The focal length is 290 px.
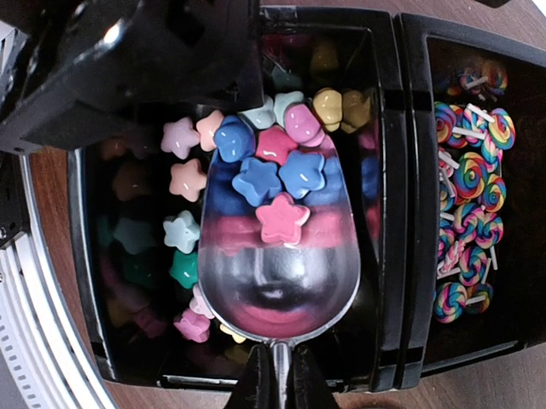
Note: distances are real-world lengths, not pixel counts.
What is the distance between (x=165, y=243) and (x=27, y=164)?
0.20 metres

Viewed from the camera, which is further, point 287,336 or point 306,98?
point 306,98

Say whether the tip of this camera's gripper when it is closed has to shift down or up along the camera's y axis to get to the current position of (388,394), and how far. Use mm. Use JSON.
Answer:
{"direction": "down", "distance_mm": 96}

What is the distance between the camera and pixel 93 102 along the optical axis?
3.7 cm

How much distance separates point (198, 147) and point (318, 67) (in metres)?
0.08

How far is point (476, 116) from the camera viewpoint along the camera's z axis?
14.6 centimetres

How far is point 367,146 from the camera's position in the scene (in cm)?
10.1

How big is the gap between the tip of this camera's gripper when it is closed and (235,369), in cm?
5.3

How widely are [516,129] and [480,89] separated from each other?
0.05 meters

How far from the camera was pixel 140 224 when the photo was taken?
0.14m

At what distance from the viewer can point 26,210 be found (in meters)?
0.20

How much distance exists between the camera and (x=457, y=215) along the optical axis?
0.15 m

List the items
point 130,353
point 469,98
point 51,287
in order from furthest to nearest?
1. point 51,287
2. point 469,98
3. point 130,353

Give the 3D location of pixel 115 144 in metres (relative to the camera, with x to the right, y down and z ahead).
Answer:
(-0.071, -0.025, 0.111)

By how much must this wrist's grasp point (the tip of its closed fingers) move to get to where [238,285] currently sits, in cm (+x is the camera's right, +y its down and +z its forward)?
(-1.7, -2.3, 1.5)

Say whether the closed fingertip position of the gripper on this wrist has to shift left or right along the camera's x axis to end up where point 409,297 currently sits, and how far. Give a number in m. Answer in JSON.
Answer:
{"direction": "right", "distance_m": 0.044}

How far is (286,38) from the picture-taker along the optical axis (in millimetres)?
93

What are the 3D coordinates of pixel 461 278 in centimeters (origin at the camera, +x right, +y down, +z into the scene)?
(11.8, 4.9, 15.6)

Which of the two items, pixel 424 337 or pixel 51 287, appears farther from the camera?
pixel 51 287

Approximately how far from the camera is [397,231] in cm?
8.9

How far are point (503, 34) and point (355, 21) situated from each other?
0.31 m

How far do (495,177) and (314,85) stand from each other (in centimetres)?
13.1

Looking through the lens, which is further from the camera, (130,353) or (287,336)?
(130,353)

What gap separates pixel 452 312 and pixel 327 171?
125 millimetres

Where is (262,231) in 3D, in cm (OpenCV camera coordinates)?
(-0.6, 1.2, 12.4)

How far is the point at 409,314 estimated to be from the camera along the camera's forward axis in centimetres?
8.9

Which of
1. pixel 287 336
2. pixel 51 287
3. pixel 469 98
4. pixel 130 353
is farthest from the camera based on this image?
pixel 51 287
